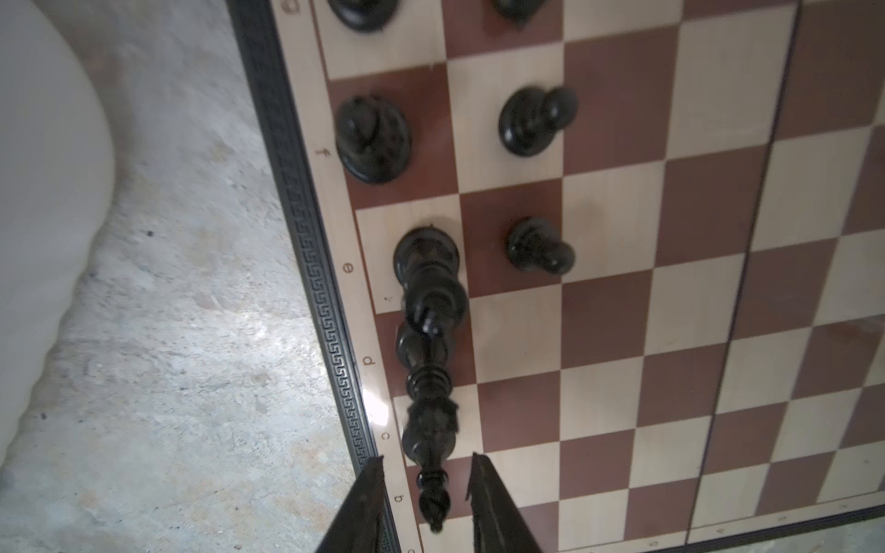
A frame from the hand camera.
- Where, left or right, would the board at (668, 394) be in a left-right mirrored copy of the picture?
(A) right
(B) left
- (B)
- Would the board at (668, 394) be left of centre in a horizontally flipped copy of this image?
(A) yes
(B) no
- (A)
